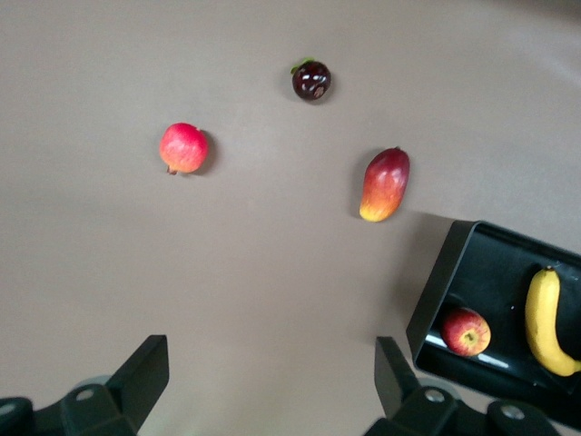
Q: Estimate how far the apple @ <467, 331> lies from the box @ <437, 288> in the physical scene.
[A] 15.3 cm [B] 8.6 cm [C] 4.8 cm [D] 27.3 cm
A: [B] 8.6 cm
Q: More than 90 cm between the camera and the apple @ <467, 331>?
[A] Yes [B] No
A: [B] No
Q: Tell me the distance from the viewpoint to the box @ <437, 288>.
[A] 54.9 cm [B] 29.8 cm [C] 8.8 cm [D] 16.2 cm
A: [A] 54.9 cm
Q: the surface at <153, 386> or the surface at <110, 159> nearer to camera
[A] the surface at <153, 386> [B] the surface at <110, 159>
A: [A] the surface at <153, 386>
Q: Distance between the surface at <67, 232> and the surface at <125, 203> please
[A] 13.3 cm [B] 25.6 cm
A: [A] 13.3 cm
